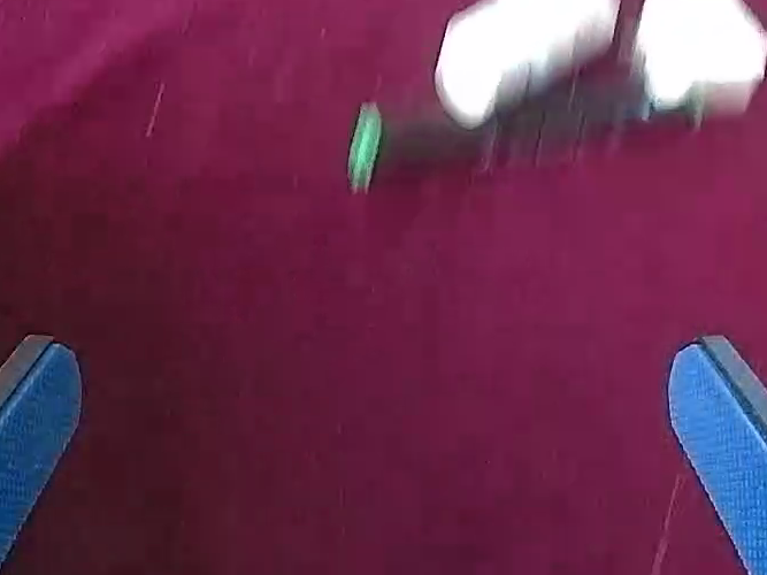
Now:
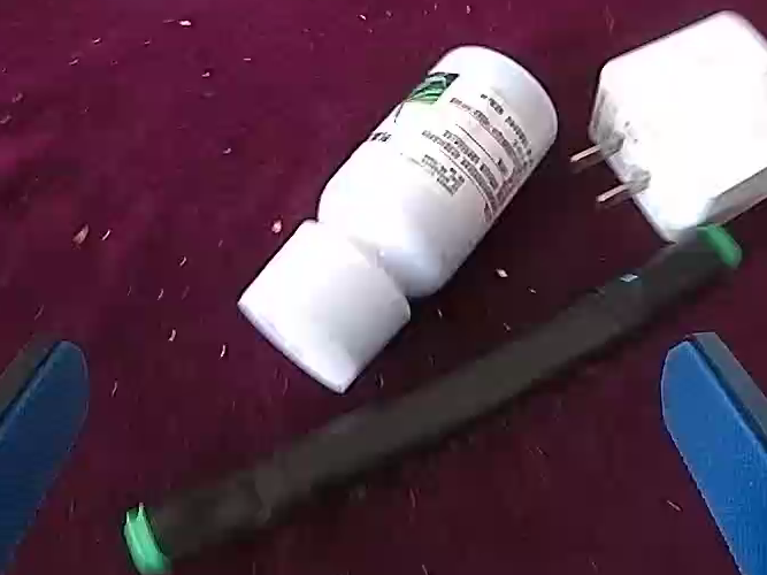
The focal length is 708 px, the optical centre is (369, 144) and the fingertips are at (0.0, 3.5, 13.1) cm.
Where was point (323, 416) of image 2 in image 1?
[472, 129]
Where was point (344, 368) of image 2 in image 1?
[490, 103]
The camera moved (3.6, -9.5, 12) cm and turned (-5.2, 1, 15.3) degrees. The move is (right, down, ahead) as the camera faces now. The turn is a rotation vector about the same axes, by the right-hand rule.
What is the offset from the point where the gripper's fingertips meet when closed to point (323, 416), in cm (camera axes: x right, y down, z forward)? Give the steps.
Same point in image 1: (472, 129)
Lens distortion: small
Without the rotation = (472, 129) rotated by (5.2, -1, -15.3) degrees = (444, 40)
Disparity in y = 40 - 416 = -376 px
Pixels from centre = 40 - 144 = -104 px
Depth = (focal length · move down - pixels from centre · move ahead) / disparity = (708 · (-9.5) - (-104) · 12) / (-376) = (-6726 - (-1248)) / (-376) = -5478 / (-376) = 14.6 cm
Right of the camera ≈ -1.0 cm
Down from the camera ≈ 5.9 cm
Offset = (right, down, depth) - fingertips = (-1.0, 5.9, 14.6) - (0.0, 3.5, 13.1) = (-1.0, 2.4, 1.5) cm
Would closing now pinch that exact spot? no
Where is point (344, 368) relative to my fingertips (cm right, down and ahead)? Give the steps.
Same point in image 1: (490, 103)
Lens distortion: small
Without the rotation = (490, 103) rotated by (5.2, -1, -15.3) degrees = (455, 10)
Disparity in y = 10 - 368 = -358 px
Pixels from centre = 10 - 144 = -134 px
Depth = (focal length · move down - pixels from centre · move ahead) / disparity = (708 · (-9.5) - (-134) · 12) / (-358) = (-6726 - (-1608)) / (-358) = -5118 / (-358) = 14.3 cm
Right of the camera ≈ -0.5 cm
Down from the camera ≈ 4.7 cm
Offset = (right, down, depth) - fingertips = (-0.5, 4.7, 14.3) - (0.0, 3.5, 13.1) = (-0.5, 1.2, 1.2) cm
Would closing now pinch that exact spot? maybe
